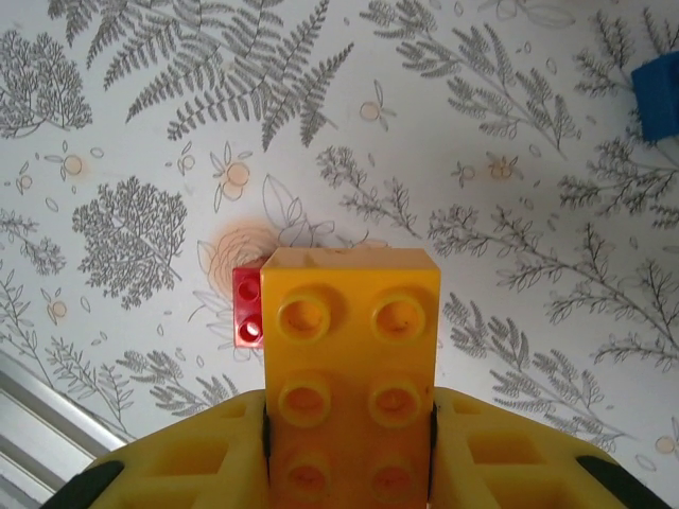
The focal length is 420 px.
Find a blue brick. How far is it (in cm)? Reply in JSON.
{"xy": [658, 101], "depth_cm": 16.8}
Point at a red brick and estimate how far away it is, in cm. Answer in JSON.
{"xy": [249, 308], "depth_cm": 16.4}
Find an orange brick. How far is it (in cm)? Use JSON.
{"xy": [350, 339], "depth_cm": 7.9}
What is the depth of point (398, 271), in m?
0.077
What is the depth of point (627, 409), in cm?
19.3
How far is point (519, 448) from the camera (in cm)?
7.0
